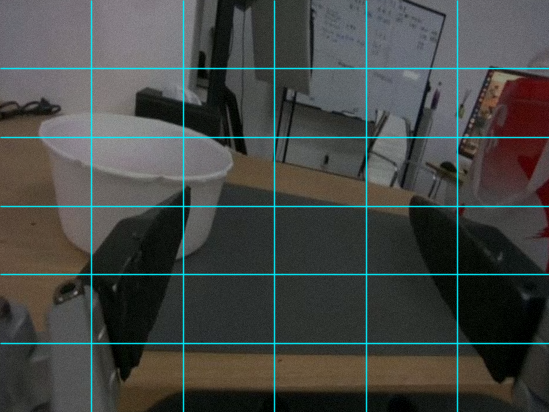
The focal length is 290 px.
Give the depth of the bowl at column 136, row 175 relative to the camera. That's 28.1 centimetres.
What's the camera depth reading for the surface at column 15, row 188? It's 40.4 centimetres away.
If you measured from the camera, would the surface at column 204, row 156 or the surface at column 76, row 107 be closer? The nearer one is the surface at column 204, row 156.
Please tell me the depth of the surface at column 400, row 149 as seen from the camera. 273.2 centimetres, roughly.
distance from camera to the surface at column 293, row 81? 186.9 centimetres or so.
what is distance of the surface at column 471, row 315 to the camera It's 8.9 centimetres away.
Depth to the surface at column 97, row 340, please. About 7.0 centimetres from the camera.
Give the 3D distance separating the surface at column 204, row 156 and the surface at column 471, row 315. About 41.5 centimetres, straight-line.
